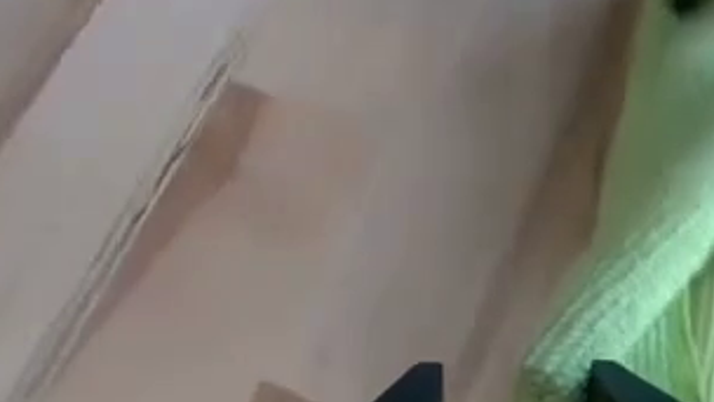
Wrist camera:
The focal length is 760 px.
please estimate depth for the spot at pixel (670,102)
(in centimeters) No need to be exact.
I'd say 17 centimeters.
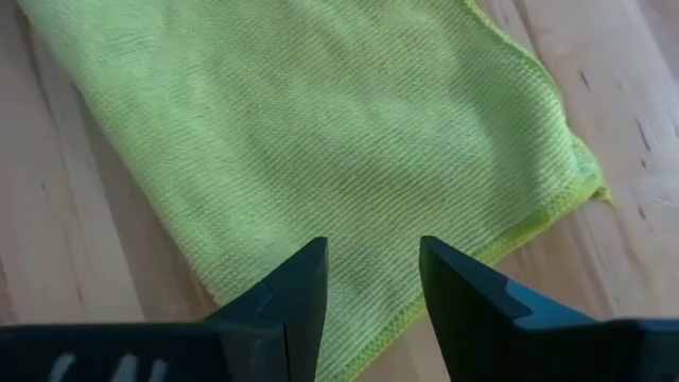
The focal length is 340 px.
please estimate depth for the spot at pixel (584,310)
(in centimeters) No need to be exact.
I'd say 12 centimeters.
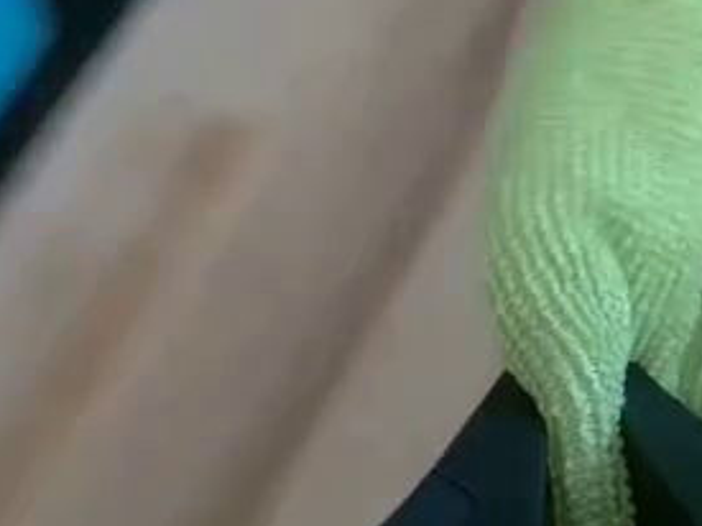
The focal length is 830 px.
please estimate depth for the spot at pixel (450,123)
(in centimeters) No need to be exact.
I'd say 12 centimeters.
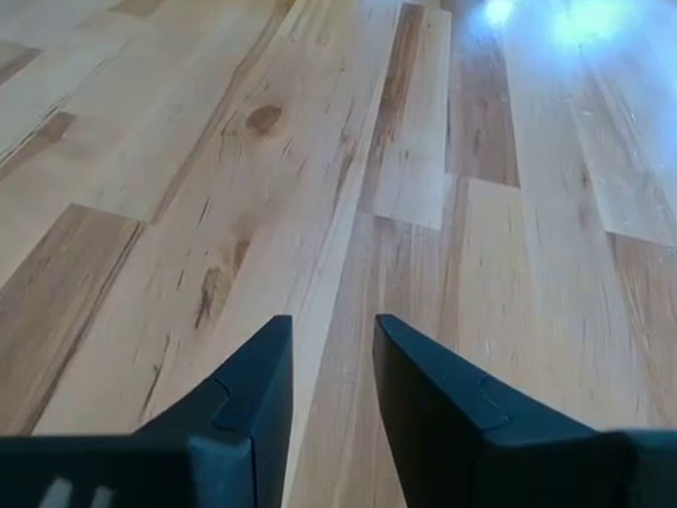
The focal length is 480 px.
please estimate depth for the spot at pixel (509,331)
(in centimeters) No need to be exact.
I'd say 21 centimeters.
